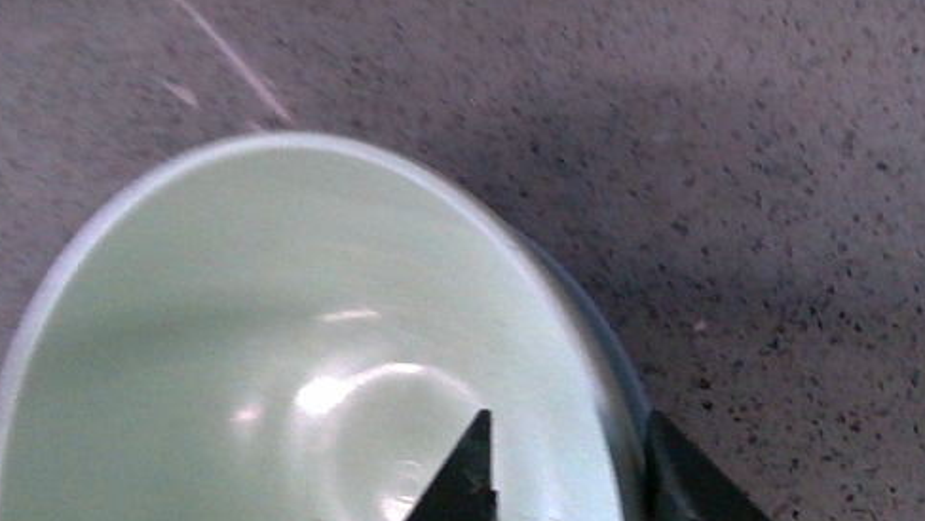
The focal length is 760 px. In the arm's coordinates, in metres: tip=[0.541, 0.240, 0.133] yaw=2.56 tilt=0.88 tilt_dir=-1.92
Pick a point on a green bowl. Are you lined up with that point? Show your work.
Green bowl: at (263, 347)
Spot straight below the gripper: (614, 466)
Error right in the picture ≈ -0.069 m
Error up in the picture ≈ 0.024 m
Picture right, in the arm's axes = (cos(yaw), sin(yaw)) = (cos(2.56), sin(2.56)) = (-0.836, 0.549)
Picture up, in the arm's axes = (-sin(yaw), cos(yaw)) = (-0.549, -0.836)
Move = error right × picture right + error up × picture up = -0.069 × (-0.836, 0.549) + 0.024 × (-0.549, -0.836) = (0.045, -0.058) m
Target = tip + move = (0.541, 0.240) + (0.045, -0.058) = (0.586, 0.182) m
Distance to move = √(0.045² + (-0.058)²) = 0.073 m
Lined up (within 0.02 m)? 0.073 ≥ 0.02, so no
